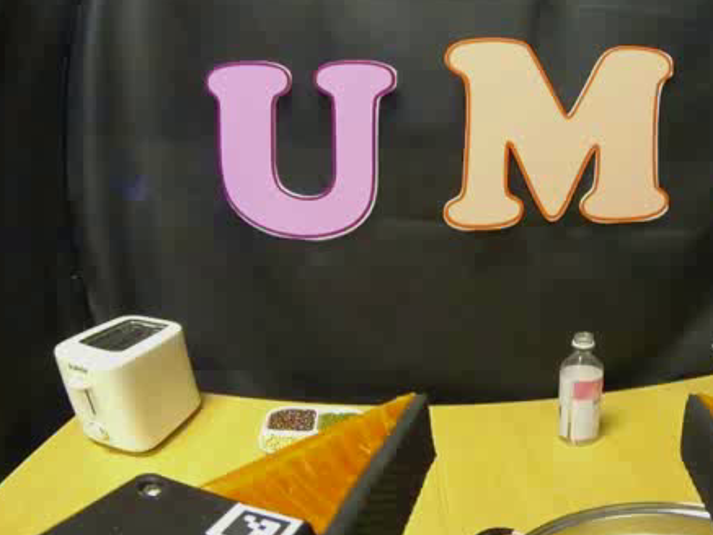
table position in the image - (521,464)
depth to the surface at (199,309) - 87.5 centimetres
